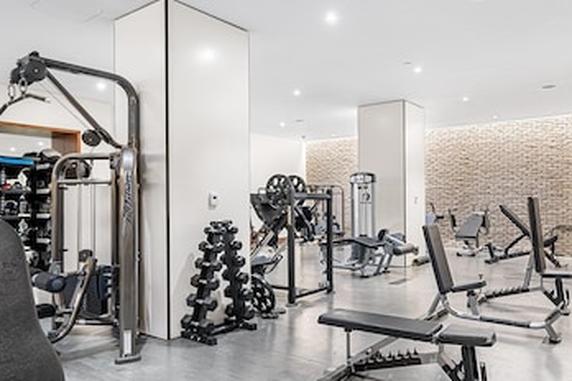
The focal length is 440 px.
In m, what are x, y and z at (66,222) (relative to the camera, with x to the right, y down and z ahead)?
(-2.69, 0.40, 6.15)

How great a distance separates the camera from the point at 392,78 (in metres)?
7.01

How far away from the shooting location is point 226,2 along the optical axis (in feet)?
14.7

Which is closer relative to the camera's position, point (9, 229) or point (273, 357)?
point (9, 229)

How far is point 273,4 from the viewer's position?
4.47 m

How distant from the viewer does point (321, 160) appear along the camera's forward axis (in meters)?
14.5

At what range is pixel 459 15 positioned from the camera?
4.48 meters

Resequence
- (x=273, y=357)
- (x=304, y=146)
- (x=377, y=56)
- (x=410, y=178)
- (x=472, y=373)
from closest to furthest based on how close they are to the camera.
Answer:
1. (x=472, y=373)
2. (x=273, y=357)
3. (x=377, y=56)
4. (x=410, y=178)
5. (x=304, y=146)

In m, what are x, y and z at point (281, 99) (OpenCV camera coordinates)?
(-0.01, -1.77, 8.76)

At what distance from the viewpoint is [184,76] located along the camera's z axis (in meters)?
4.51

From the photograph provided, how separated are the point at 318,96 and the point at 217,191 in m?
4.31

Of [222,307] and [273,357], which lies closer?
[273,357]

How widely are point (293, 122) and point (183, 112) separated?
6.91 metres

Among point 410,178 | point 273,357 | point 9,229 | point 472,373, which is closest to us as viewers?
point 9,229

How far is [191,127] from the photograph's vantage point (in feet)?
14.9

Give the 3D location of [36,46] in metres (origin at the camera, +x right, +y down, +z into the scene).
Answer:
(-2.93, -1.74, 5.96)

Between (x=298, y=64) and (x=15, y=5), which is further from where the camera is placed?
(x=298, y=64)

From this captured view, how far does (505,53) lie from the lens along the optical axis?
554cm

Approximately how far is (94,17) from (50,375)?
437cm

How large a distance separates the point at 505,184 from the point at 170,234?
8.95 meters

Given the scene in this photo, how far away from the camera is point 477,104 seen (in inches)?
336

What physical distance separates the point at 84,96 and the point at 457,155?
8.53 m

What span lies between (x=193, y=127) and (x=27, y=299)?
3211 mm
